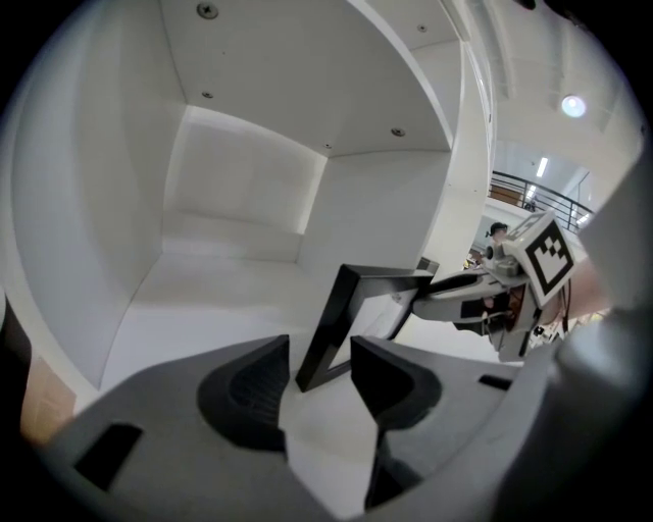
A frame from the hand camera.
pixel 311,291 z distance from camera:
24.6 centimetres
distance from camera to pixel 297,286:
24.3 centimetres
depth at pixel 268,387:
6.4 centimetres
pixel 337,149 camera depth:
22.1 centimetres
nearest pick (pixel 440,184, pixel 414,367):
Pixel 414,367
